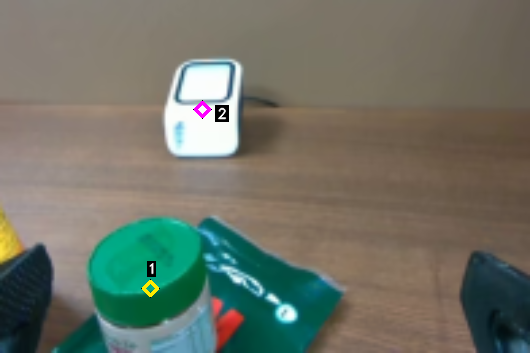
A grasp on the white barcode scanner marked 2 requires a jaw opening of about 9.3 centimetres.
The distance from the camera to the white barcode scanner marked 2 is 50.8 centimetres.
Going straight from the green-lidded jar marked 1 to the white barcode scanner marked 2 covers 30.5 centimetres.
